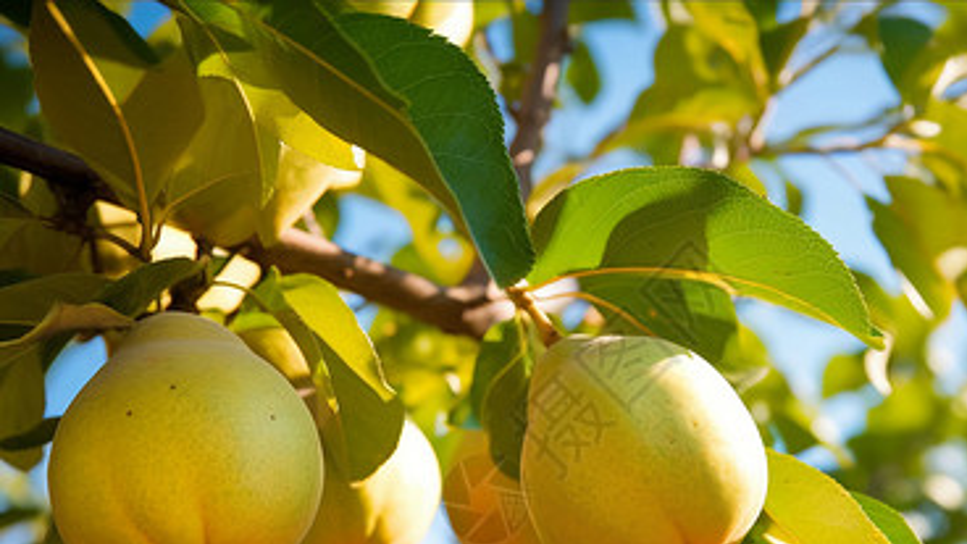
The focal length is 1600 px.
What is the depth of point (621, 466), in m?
0.409
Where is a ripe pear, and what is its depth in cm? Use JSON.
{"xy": [185, 466], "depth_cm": 38.0}
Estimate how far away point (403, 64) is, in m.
0.391
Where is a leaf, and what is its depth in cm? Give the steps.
Location: (697, 243)
Edge pixels: (545, 208), (852, 279)
Size in pixels = sqrt((852 - 545)^2 + (279 - 208)^2) = 315 px
Actual size ≈ 8.9 cm
Distance = focal length * actual size / size in pixels = 1600 * 8.9 / 315 = 45.2 cm
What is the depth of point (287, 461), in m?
0.390
